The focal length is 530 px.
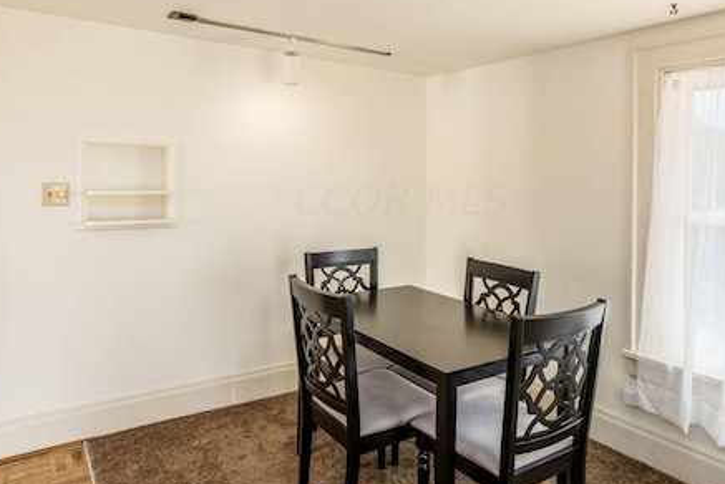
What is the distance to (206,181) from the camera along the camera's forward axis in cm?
323

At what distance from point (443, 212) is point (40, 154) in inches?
100

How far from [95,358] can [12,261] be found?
66 centimetres

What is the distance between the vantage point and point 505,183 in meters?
3.40

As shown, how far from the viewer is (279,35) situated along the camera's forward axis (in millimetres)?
2941

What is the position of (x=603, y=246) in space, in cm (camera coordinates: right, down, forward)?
(131, 2, 282)

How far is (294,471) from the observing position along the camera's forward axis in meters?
2.66

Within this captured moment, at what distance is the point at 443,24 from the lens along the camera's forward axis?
2616mm

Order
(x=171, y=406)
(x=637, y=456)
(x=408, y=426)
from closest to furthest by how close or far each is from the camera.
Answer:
(x=408, y=426) < (x=637, y=456) < (x=171, y=406)

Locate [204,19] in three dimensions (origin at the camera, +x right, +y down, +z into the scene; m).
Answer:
(-0.80, -1.14, 2.68)

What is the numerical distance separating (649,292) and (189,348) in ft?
8.41

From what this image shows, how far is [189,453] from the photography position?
2861 millimetres

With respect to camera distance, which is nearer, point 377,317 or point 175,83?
point 377,317

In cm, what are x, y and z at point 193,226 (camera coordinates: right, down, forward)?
(-99, -10, 322)

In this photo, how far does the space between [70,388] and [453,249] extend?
2494 mm

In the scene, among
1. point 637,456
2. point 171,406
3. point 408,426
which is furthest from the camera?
point 171,406

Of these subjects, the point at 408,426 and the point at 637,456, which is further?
the point at 637,456

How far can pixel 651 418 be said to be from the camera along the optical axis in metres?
2.68

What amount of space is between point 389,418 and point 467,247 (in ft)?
6.18

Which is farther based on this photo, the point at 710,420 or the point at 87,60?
the point at 87,60

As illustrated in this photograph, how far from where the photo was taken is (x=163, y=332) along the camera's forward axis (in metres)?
3.20

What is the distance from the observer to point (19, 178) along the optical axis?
2738mm

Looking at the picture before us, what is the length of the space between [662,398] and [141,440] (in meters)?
2.68
